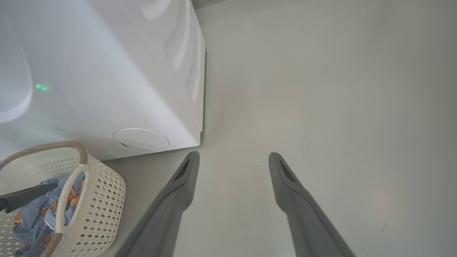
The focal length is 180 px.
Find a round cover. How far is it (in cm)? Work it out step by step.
Position in the image: (141, 139)
Opposite edges: (114, 135), (168, 145)
Apparent size = sqrt((168 - 114)^2 + (145 - 135)^2) = 55 px
True size ≈ 10.6 cm
Distance = focal length * true size / apparent size = 180 * 10.6 / 55 = 34.7 cm
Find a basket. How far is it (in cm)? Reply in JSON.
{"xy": [103, 200], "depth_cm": 31.9}
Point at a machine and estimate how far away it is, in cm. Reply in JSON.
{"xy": [107, 71], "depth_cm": 21.0}
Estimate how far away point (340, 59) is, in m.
0.452
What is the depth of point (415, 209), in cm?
26.1
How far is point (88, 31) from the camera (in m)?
0.168
